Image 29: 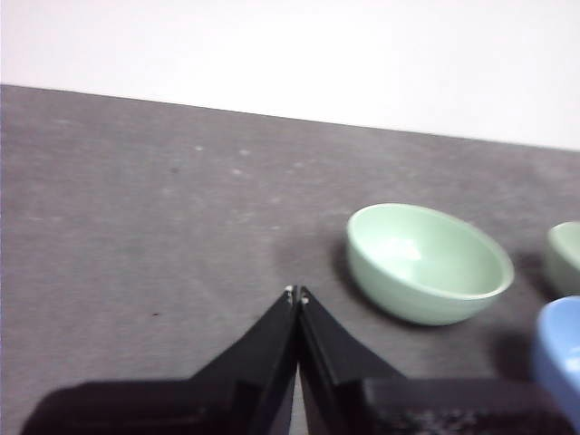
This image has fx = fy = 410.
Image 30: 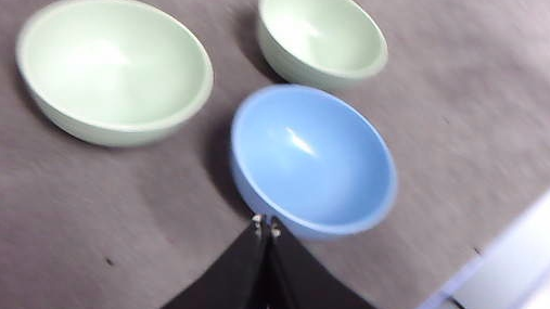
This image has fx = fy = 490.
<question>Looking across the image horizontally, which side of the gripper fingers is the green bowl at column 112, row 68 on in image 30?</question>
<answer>left</answer>
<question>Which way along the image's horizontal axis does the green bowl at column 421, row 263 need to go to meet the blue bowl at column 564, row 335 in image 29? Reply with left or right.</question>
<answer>right</answer>
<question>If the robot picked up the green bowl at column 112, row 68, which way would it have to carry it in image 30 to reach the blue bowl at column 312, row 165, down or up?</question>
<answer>down</answer>
